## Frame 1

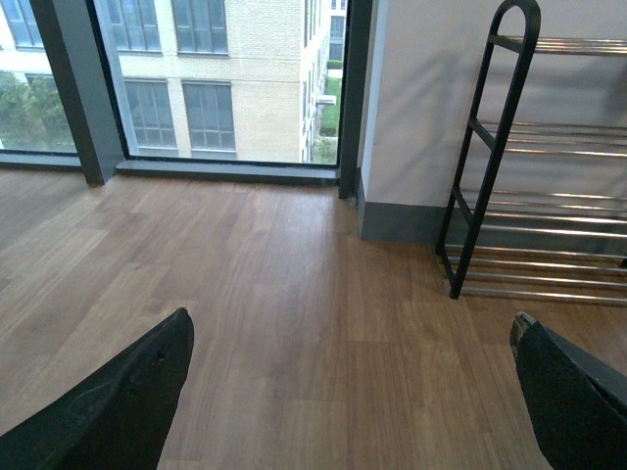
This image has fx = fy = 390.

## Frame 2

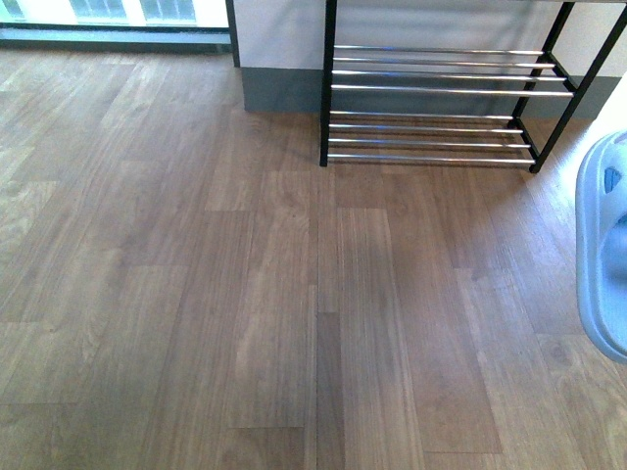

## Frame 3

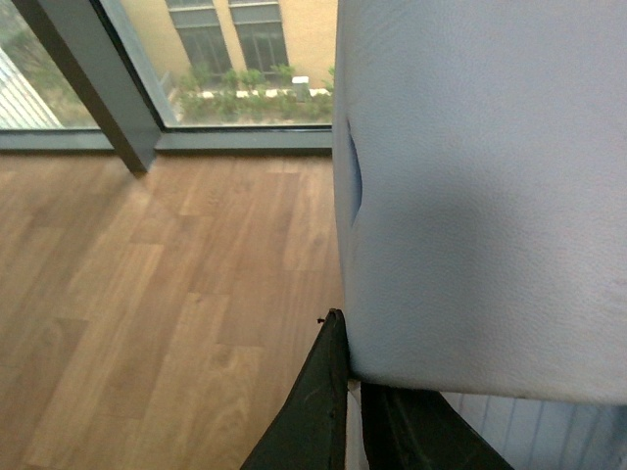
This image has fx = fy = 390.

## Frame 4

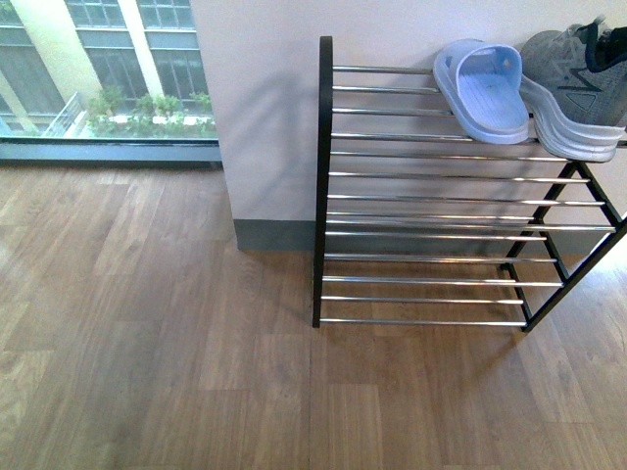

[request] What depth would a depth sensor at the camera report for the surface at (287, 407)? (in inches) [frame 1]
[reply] ~25.2 inches
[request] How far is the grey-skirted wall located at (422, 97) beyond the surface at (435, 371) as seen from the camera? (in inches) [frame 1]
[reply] ~5.9 inches
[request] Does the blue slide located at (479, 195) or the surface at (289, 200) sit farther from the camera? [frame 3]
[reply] The surface at (289, 200)
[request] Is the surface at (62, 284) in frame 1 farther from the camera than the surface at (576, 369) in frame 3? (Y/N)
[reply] Y
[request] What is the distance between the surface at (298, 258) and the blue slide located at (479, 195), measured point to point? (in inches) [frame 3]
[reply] ~33.0 inches
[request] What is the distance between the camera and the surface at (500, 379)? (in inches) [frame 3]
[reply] ~2.5 inches
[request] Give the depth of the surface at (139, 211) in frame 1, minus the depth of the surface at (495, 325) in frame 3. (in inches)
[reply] 45.1 inches
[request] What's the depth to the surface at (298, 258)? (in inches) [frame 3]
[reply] ~35.5 inches
